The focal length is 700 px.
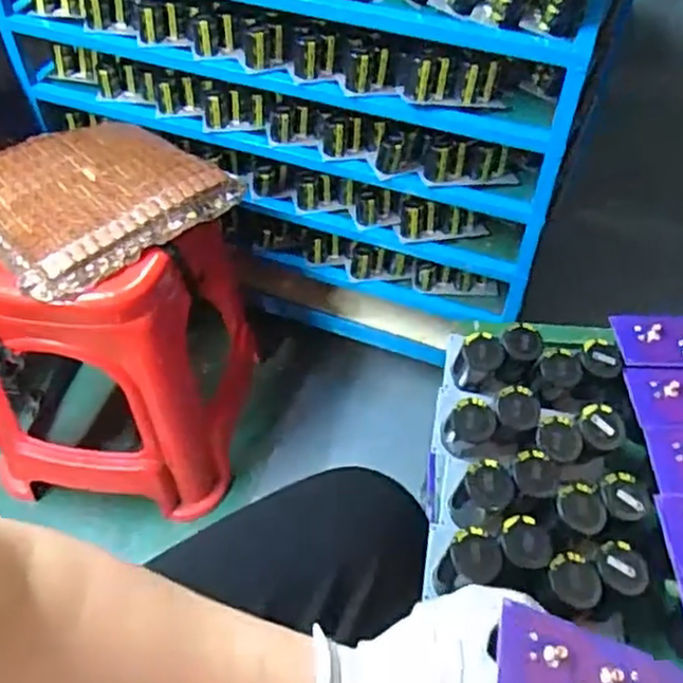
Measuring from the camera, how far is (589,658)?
0.429m

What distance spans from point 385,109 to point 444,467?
0.506 meters

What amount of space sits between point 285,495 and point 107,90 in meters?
0.766

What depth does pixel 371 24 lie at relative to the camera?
80.2 cm

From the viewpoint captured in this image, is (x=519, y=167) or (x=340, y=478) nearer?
(x=340, y=478)

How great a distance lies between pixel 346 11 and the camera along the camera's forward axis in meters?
0.798

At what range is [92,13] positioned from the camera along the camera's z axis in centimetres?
98.8

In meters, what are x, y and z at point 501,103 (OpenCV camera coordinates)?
(0.211, -0.316, 0.884)

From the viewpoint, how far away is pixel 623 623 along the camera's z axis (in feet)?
1.640

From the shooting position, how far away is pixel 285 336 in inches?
52.54

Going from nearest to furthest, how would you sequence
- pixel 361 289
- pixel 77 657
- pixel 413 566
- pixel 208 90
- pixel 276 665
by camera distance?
pixel 77 657 → pixel 276 665 → pixel 413 566 → pixel 208 90 → pixel 361 289

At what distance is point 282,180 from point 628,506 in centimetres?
74.6

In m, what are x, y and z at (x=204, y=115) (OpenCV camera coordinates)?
(-0.211, -0.350, 1.041)

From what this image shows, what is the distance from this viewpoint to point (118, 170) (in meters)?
0.959

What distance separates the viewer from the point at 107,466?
108.2cm

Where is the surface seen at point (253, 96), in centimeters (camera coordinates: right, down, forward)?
(-13.0, -36.3, 99.2)

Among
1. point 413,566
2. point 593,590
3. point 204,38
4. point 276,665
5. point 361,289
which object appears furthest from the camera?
point 361,289

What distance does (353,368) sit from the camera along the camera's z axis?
1314mm

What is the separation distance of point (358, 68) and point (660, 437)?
1.875 feet

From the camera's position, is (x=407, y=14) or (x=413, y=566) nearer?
(x=413, y=566)

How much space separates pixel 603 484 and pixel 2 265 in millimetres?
736

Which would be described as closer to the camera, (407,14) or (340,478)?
(340,478)

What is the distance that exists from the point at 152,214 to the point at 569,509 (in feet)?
2.106
